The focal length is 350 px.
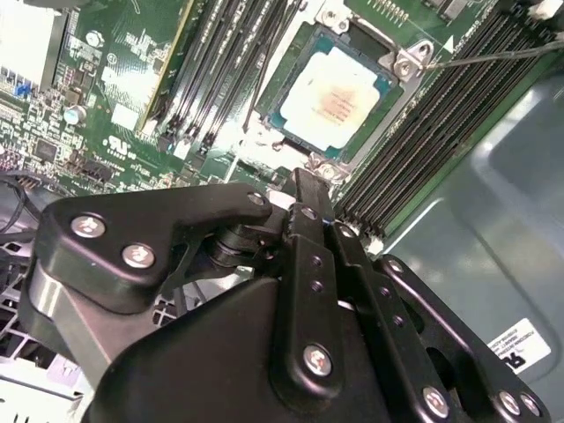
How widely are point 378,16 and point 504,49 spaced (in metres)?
0.068

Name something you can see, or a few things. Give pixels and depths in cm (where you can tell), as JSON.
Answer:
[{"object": "cpu", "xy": [337, 96], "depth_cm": 18.6}, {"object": "thin wire lever", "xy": [499, 55]}]

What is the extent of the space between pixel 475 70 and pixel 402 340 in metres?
0.164

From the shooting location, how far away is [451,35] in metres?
0.177

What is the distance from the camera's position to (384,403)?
0.071 meters

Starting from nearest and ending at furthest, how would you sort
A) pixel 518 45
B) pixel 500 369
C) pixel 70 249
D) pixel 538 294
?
pixel 70 249 < pixel 500 369 < pixel 538 294 < pixel 518 45

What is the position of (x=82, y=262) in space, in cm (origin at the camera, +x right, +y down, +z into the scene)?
(-3.7, 1.0, 6.4)

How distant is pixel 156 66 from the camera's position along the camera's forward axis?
0.611ft

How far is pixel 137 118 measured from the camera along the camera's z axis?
202 millimetres

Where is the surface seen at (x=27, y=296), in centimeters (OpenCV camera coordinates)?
(-5.5, 1.9, 7.5)

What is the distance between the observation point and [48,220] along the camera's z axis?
0.067 m

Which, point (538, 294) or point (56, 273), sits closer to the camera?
point (56, 273)

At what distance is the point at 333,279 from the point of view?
3.60 inches

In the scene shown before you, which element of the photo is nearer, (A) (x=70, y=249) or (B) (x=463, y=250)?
(A) (x=70, y=249)

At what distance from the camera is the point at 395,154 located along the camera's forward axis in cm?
21.1

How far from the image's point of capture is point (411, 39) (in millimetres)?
178

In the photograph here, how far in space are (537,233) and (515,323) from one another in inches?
1.64

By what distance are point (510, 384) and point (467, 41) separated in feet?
0.535
